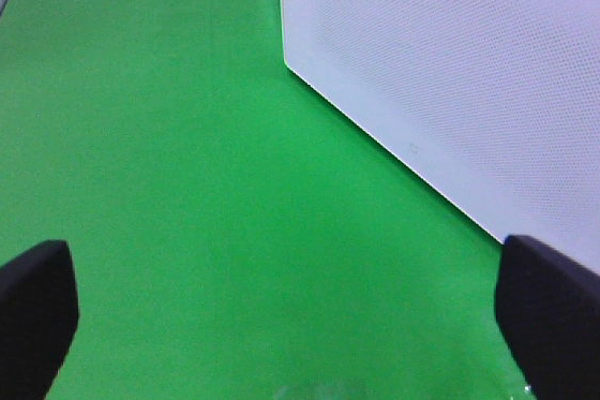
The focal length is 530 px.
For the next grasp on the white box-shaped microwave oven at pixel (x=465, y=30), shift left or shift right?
Right
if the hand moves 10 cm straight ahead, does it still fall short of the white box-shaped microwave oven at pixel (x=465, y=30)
Yes
